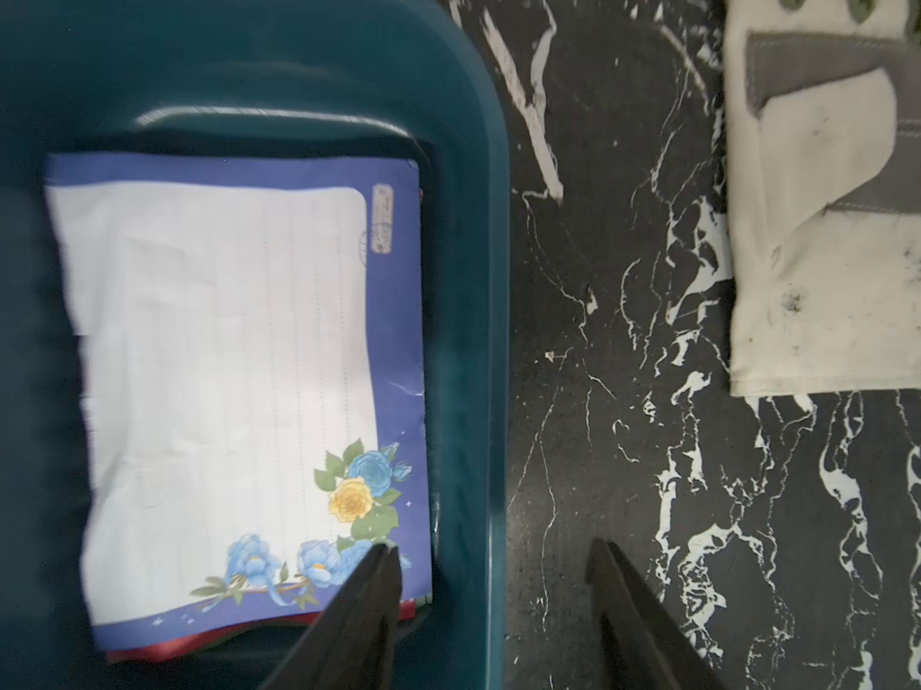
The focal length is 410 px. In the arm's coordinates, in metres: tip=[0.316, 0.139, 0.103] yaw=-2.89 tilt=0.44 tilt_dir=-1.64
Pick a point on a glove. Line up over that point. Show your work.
Glove: at (850, 43)
Spot straight below the gripper: (485, 505)
Gap right in the picture ≈ 0.179 m
Gap up in the picture ≈ 0.174 m
Picture right, in the arm's axes = (cos(yaw), sin(yaw)) = (cos(-2.89), sin(-2.89)) = (-0.969, -0.249)
Picture up, in the arm's axes = (-sin(yaw), cos(yaw)) = (0.249, -0.969)
Move = gap right * picture right + gap up * picture up = 0.179 * (-0.969, -0.249) + 0.174 * (0.249, -0.969) = (-0.130, -0.213) m
Target = tip + move = (0.316, 0.139) + (-0.130, -0.213) = (0.186, -0.074) m
Length of the move = sqrt((-0.130)^2 + (-0.213)^2) = 0.250 m
Lined up before moving (within 0.02 m)? 0.250 >= 0.02, so no
